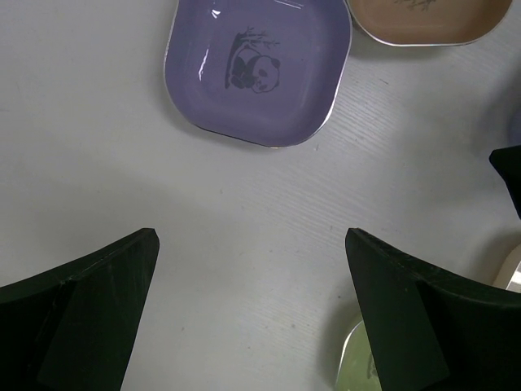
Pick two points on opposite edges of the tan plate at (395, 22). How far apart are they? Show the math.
True size ≈ 11.3 cm
Opposite edges: (357, 23), (498, 23)
Apparent size = 498 - 357 = 141 px
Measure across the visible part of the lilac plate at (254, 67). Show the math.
True size ≈ 14.6 cm
Opposite edges: (164, 73), (341, 73)
Apparent size = 341 - 164 = 177 px
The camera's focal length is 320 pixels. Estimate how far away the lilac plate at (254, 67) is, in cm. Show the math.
Depth = focal length × true size / apparent size = 320 × 14.6 / 177 = 26.4 cm
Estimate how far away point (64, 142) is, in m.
0.293
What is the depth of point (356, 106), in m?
0.298
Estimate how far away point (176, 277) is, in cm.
31.5
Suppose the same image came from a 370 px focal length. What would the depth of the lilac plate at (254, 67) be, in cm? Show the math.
Depth = focal length × true size / apparent size = 370 × 14.6 / 177 = 30.5 cm
